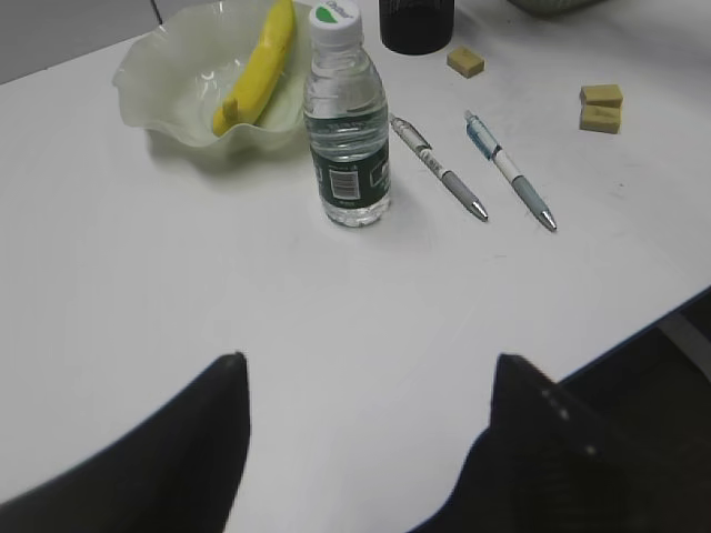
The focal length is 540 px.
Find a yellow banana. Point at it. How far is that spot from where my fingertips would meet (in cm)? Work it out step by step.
Where the fingertips would meet: at (366, 389), depth ≈ 12.0 cm
Yellow banana: at (242, 106), depth ≈ 48.5 cm
Forward = object depth − fingertip depth = 48.5 − 12.0 = 36.5 cm
Right of the fingertips ≈ -10.3 cm
Down from the fingertips ≈ -15.5 cm
Distance = √(forward² + right² + down²) = √(36.5² + (-10.3)² + (-15.5)²) = 41.0 cm
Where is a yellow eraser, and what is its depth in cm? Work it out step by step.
Pixel: (462, 60)
Edges: (451, 52), (479, 72)
Apparent span = √((479 − 451)² + (72 − 52)²) = 34 px
True span ≈ 3.6 cm
Distance = focal length × true span ÷ apparent span = 540 × 3.6 ÷ 34 = 57.2 cm
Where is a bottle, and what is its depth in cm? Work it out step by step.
Pixel: (344, 94)
Edges: (304, 115), (386, 111)
Apparent span = √((386 − 304)² + (115 − 111)²) = 82 px
True span ≈ 5.6 cm
Distance = focal length × true span ÷ apparent span = 540 × 5.6 ÷ 82 = 36.9 cm
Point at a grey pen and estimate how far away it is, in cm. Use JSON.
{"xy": [478, 132], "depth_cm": 48.3}
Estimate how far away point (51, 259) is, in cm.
44.6
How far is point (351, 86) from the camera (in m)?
0.34
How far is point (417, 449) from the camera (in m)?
0.34
